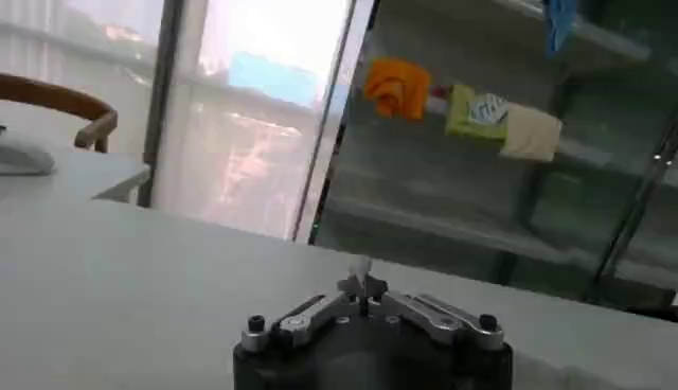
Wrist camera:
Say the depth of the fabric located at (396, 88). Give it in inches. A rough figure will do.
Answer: 38 in.
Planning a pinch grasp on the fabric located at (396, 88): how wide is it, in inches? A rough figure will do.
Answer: 7 in.
